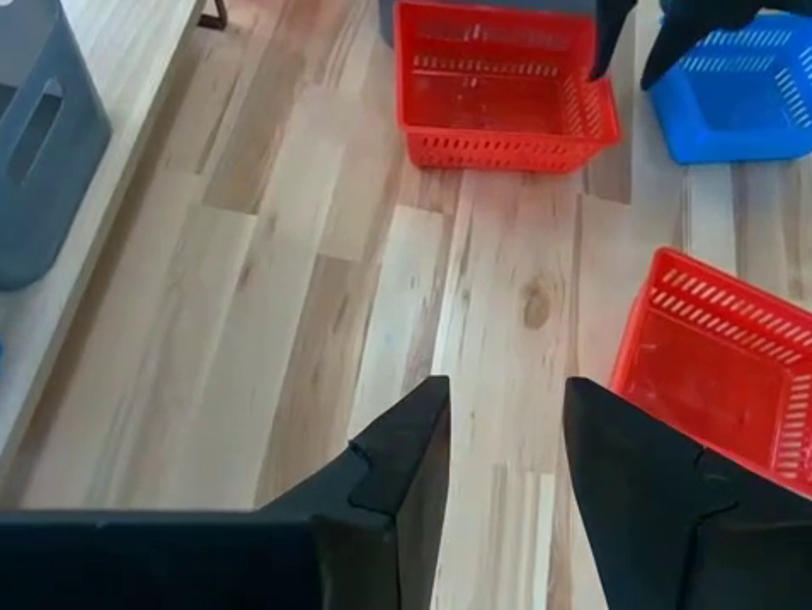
* **the red basket located at (737, 365) offset left or right:** right 7 inches
* **required lateral move for the grey basket located at (14, 130):** left
* **viewer distance to the grey basket located at (14, 130):** 9 inches
* **gripper line to the grey basket located at (14, 130), vertical (wrist cam):** up 2 inches
* **gripper advance to level with the red basket located at (737, 365):** 10 inches
